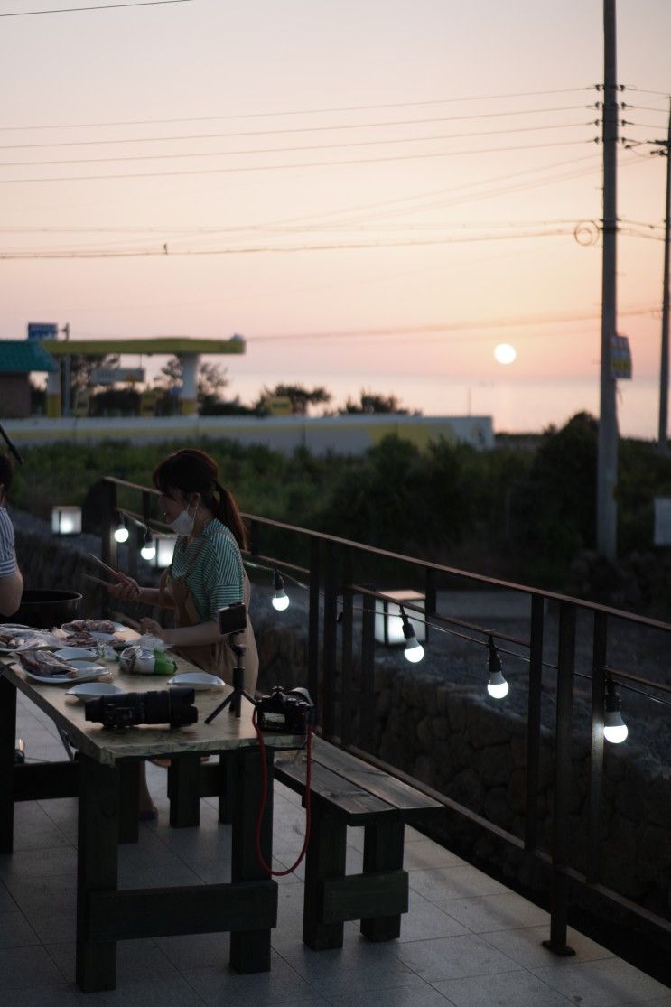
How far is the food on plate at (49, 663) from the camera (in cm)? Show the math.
Edge pixels: (19, 662), (72, 666)
Real size ≈ 15.0 cm
Size in pixels = sqrt((72 - 19)^2 + (666 - 662)^2) = 53 px
Focal length ≈ 1290 px
Depth = focal length * real size / size in pixels = 1290 * 15.0 / 53 = 365.1 cm
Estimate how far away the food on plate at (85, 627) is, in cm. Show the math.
Edge pixels: (62, 625), (117, 628)
Real size ≈ 18.2 cm
Size in pixels = sqrt((117 - 62)^2 + (628 - 625)^2) = 55 px
Depth = focal length * real size / size in pixels = 1290 * 18.2 / 55 = 426.9 cm
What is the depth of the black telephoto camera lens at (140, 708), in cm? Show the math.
Edge pixels: (84, 709), (197, 707)
Real size ≈ 27.2 cm
Size in pixels = sqrt((197 - 84)^2 + (709 - 707)^2) = 113 px
Depth = focal length * real size / size in pixels = 1290 * 27.2 / 113 = 310.5 cm
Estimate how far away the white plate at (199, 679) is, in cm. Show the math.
Edge pixels: (167, 682), (224, 682)
Real size ≈ 15.6 cm
Size in pixels = 224 - 167 = 57 px
Depth = focal length * real size / size in pixels = 1290 * 15.6 / 57 = 353.1 cm
